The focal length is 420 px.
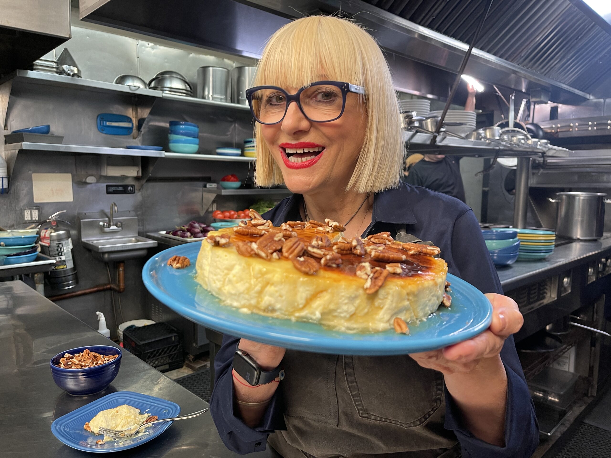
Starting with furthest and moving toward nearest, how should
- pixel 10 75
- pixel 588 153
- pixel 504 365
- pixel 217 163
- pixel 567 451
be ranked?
1. pixel 217 163
2. pixel 588 153
3. pixel 10 75
4. pixel 567 451
5. pixel 504 365

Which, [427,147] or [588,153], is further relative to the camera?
[588,153]

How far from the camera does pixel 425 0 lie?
2.32m

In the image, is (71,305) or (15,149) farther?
(71,305)

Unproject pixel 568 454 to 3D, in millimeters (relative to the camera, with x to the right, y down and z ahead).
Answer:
(1989, 1701, 3148)

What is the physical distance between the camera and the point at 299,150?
1216mm

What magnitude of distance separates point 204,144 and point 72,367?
4739 mm

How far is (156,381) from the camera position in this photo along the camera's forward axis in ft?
4.97

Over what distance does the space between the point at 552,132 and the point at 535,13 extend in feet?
9.16

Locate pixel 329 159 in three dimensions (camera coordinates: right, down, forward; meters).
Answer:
(0.07, -0.20, 1.21)

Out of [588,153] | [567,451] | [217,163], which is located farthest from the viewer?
[217,163]

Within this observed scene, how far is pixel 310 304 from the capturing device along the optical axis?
768 mm

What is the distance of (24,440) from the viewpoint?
1.15 meters

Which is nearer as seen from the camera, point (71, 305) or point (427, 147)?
point (427, 147)

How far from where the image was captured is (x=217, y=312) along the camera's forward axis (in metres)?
0.71

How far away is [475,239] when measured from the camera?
4.08ft

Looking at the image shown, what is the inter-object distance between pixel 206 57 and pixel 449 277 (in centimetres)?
557

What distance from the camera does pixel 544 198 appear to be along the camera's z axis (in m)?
5.22

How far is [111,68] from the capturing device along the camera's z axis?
4.91 meters

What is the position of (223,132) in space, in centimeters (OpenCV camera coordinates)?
(-117, -137, 595)

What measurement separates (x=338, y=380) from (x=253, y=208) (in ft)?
16.6

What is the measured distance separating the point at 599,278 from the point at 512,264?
1452mm

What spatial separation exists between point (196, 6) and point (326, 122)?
3.23 feet
